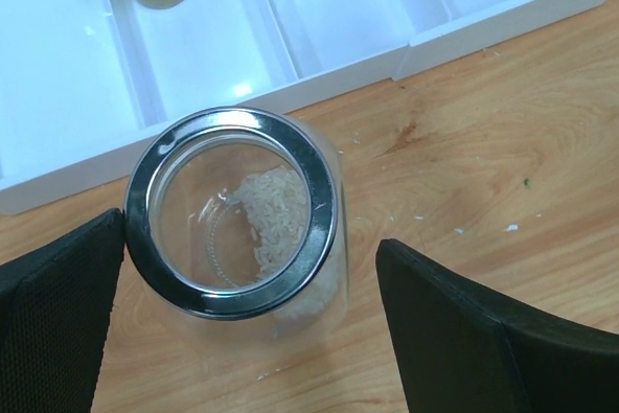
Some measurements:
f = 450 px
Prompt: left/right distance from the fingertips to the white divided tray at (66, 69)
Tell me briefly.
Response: 117 millimeters left, more or less.

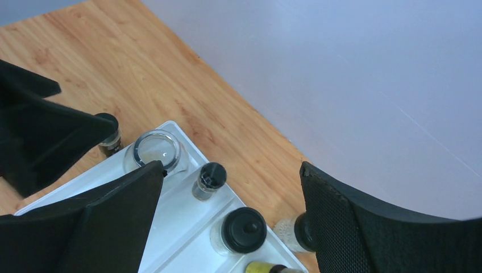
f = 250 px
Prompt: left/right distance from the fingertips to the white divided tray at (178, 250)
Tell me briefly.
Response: 94 millimeters left, more or less.

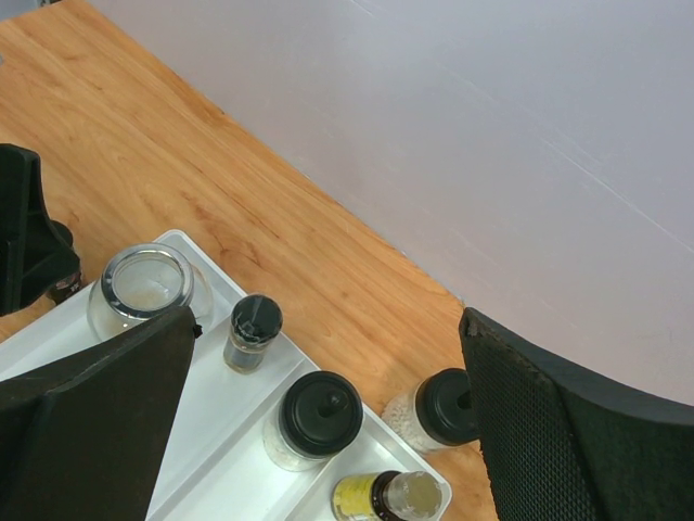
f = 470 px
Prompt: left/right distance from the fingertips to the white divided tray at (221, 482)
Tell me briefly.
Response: 98 millimeters left, more or less.

